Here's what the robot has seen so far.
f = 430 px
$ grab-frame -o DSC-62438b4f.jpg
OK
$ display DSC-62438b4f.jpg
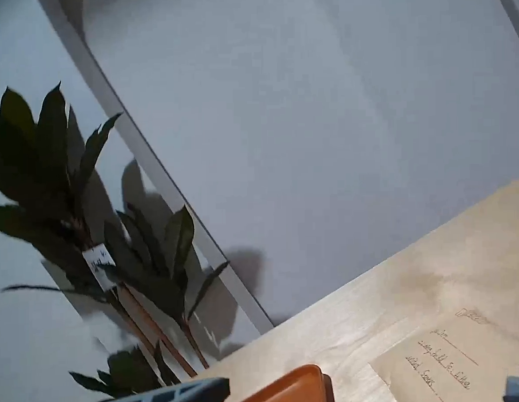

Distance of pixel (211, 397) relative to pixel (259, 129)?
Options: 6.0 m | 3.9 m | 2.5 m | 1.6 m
1.6 m
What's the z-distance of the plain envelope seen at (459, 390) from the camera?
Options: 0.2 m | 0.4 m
0.2 m
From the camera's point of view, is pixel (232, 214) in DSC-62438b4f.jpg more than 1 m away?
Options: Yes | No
Yes
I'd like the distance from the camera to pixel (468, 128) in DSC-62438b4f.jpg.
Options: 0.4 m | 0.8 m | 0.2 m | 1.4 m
1.4 m
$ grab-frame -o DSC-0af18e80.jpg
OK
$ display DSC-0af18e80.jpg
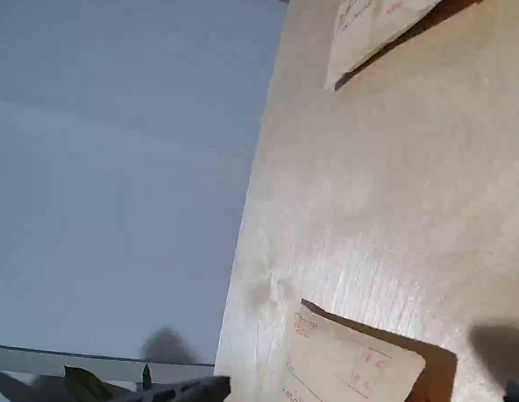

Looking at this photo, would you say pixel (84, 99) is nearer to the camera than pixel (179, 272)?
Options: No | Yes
Yes
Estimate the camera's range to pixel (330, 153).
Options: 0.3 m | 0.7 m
0.3 m
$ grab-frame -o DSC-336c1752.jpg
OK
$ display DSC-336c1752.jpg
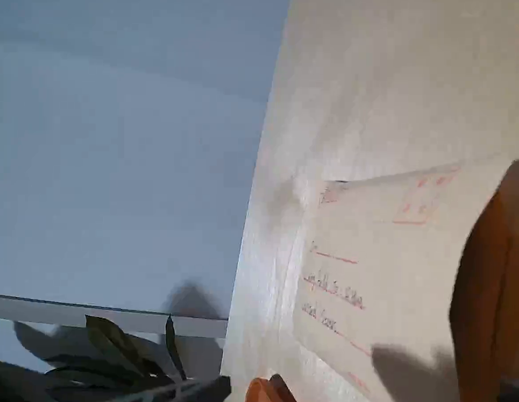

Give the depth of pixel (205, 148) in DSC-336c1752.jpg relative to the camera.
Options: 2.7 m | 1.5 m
1.5 m
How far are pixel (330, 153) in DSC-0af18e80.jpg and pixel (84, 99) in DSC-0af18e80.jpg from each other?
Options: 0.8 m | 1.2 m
1.2 m
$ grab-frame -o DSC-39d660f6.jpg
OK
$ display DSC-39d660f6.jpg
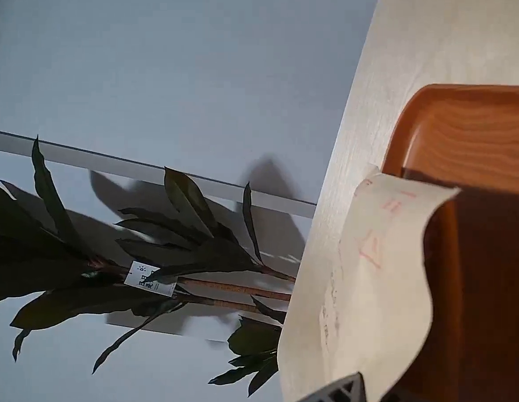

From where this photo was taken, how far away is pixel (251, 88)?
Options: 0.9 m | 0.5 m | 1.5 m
1.5 m
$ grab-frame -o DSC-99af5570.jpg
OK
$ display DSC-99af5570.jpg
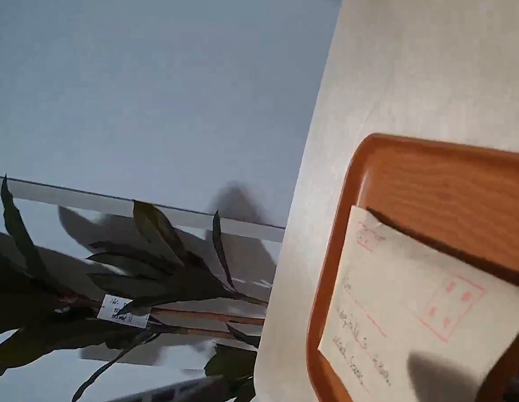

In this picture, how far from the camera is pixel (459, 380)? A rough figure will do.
0.1 m
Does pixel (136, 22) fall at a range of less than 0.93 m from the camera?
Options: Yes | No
No
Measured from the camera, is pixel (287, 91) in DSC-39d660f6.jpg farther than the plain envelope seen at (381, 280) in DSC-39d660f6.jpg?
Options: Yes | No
Yes
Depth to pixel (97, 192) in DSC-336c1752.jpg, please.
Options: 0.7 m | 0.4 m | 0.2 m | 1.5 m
1.5 m
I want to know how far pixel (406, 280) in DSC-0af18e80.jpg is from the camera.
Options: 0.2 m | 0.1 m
0.2 m
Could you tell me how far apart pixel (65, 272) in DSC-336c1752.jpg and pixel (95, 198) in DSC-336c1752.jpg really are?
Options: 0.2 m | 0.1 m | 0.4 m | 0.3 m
0.3 m
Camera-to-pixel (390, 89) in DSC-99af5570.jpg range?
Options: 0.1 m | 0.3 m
0.3 m
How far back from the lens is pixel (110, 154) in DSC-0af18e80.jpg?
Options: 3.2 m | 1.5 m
1.5 m
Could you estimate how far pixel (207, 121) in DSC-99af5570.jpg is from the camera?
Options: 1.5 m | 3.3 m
1.5 m
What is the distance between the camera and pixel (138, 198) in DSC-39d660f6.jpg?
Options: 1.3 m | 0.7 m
1.3 m
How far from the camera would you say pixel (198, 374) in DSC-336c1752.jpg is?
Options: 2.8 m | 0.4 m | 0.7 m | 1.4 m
1.4 m
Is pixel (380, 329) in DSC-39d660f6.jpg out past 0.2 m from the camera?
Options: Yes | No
No
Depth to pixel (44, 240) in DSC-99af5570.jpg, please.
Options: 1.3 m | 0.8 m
1.3 m
